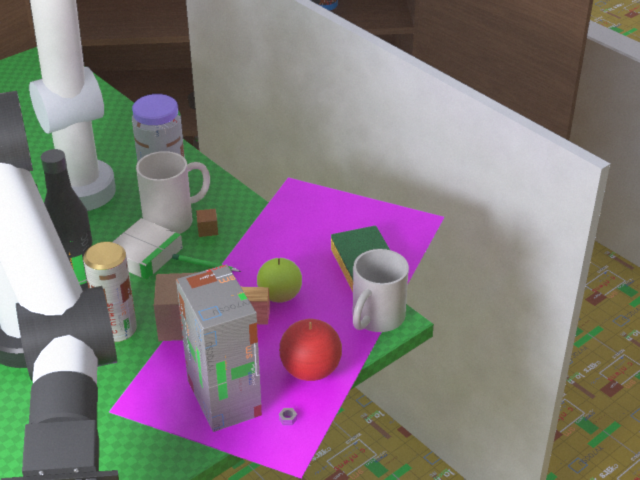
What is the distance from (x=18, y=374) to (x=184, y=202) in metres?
0.35

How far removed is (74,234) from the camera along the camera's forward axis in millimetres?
1408

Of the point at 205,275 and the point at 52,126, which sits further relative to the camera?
the point at 52,126

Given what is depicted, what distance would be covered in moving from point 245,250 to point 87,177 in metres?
0.27

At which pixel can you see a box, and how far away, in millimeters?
[148, 247], 1540 millimeters

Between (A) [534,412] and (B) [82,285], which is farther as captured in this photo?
(A) [534,412]

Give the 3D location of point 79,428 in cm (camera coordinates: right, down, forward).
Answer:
(-24.3, 19.0, 109.7)

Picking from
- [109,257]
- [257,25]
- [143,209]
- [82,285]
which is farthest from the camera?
[257,25]

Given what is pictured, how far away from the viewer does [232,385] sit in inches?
50.15

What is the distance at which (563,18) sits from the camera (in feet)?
7.22

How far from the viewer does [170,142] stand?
5.281 feet

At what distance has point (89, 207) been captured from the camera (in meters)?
1.64

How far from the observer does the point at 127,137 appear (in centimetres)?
180.4

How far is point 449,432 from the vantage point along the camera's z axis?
215.2 centimetres

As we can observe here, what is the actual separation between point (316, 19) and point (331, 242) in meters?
0.53

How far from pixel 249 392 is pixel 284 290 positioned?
0.20 metres

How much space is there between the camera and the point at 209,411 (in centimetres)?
129.4

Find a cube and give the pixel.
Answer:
[207,222]

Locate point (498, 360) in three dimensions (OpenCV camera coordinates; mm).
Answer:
(316, 213, 1924)
